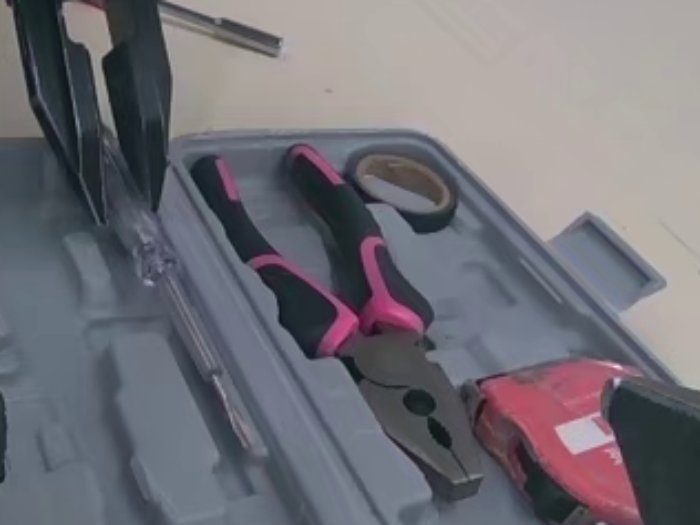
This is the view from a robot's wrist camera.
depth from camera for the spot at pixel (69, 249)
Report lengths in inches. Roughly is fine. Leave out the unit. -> 10
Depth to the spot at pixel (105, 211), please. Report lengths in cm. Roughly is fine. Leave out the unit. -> 26
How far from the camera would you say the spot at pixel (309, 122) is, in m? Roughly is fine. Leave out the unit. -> 0.39
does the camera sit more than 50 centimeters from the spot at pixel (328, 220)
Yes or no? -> no
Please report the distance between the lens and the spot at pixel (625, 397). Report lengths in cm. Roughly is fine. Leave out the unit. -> 10
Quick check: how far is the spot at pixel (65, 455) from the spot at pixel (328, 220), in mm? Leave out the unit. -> 137
